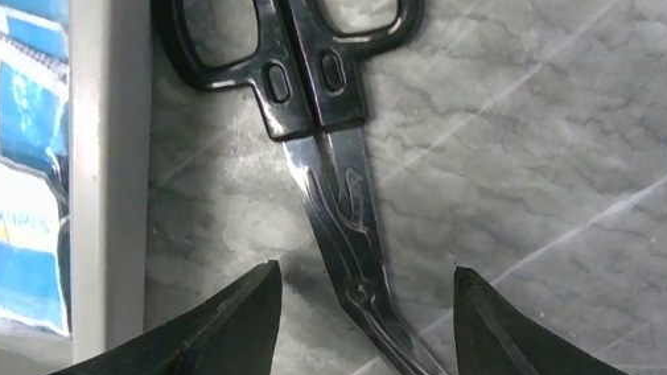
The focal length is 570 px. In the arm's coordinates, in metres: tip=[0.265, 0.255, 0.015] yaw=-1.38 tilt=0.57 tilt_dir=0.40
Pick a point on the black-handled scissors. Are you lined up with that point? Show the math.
Black-handled scissors: at (325, 116)
Where the gripper would land: (365, 272)
Gap right in the image ≈ -0.009 m
Gap up in the image ≈ 0.042 m
Image right, in the arm's axes = (cos(yaw), sin(yaw)) = (cos(-1.38), sin(-1.38)) = (0.190, -0.982)
Image up, in the arm's axes = (-sin(yaw), cos(yaw)) = (0.982, 0.190)
Move = gap right × image right + gap up × image up = -0.009 × (0.190, -0.982) + 0.042 × (0.982, 0.190) = (0.040, 0.017) m
Goal = tip + move = (0.265, 0.255) + (0.040, 0.017) = (0.305, 0.272) m
Length of the move = √(0.040² + 0.017²) = 0.043 m
Lined up (within 0.02 m)? 0.043 ≥ 0.02, so no
